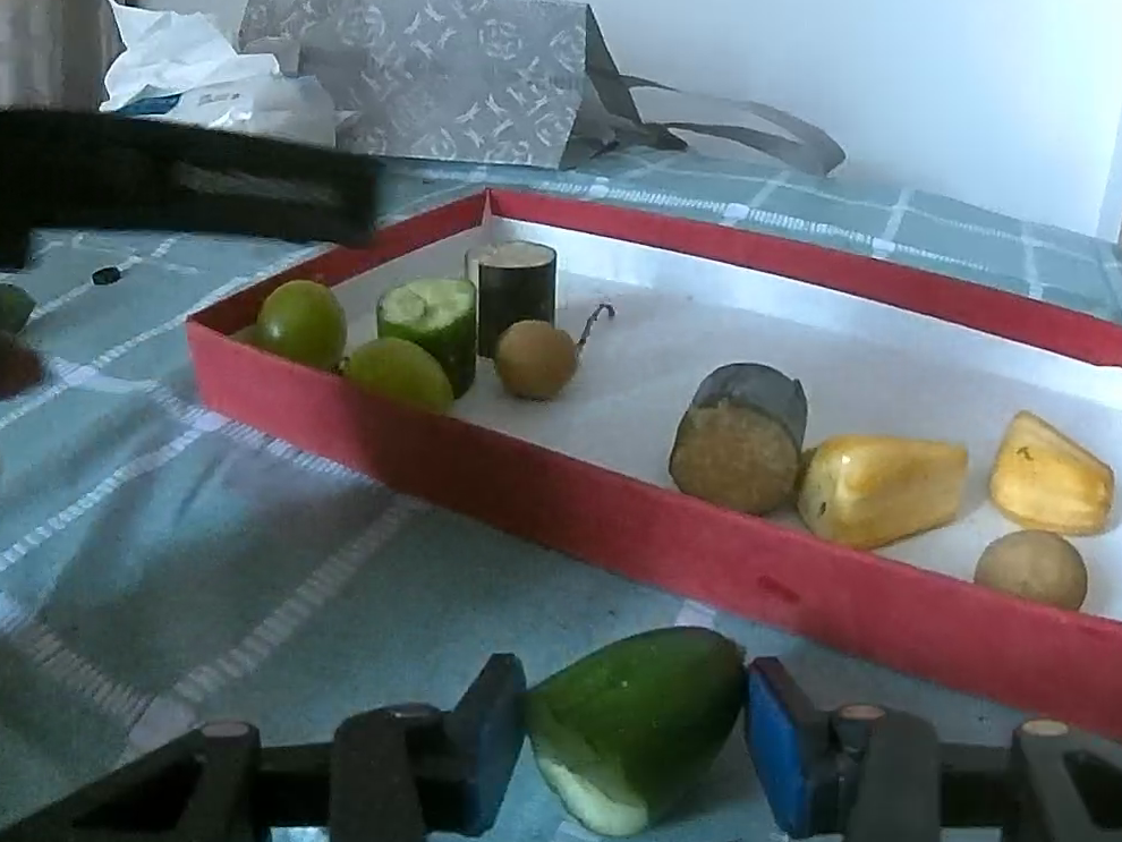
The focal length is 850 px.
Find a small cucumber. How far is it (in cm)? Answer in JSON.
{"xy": [630, 723], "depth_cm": 12.3}
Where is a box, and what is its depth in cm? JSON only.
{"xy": [894, 350], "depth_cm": 33.3}
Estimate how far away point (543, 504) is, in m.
0.214
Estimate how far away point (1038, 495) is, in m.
0.230
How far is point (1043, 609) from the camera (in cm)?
16.2
